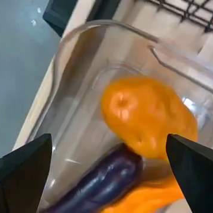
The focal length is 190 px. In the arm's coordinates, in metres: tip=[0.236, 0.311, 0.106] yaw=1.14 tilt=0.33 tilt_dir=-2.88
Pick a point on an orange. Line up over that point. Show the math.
Orange: pixel (147, 115)
Going straight down, the gripper lands at: (119, 124)
Gap right in the picture ≈ 0.023 m
Gap up in the picture ≈ 0.008 m
Picture right, in the arm's axes = (cos(yaw), sin(yaw)) = (cos(1.14), sin(1.14)) = (0.418, 0.909)
Picture up, in the arm's axes = (-sin(yaw), cos(yaw)) = (-0.909, 0.418)
Move = gap right · picture right + gap up · picture up = 0.023 · (0.418, 0.909) + 0.008 · (-0.909, 0.418) = (0.002, 0.024) m
Goal = tip + move = (0.236, 0.311) + (0.002, 0.024) = (0.238, 0.335) m
Distance to move = √(0.002² + 0.024²) = 0.024 m
Lined up before the move (within 0.02 m)? 0.024 ≥ 0.02, so no
